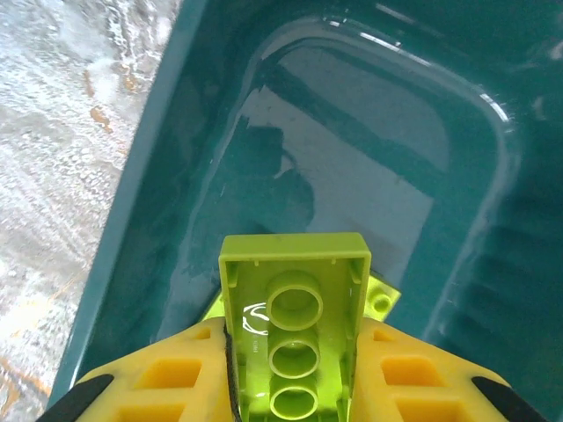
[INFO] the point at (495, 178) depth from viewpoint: 16.2 cm.
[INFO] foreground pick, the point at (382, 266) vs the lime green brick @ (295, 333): The lime green brick @ (295, 333).
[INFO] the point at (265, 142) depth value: 15.1 cm.
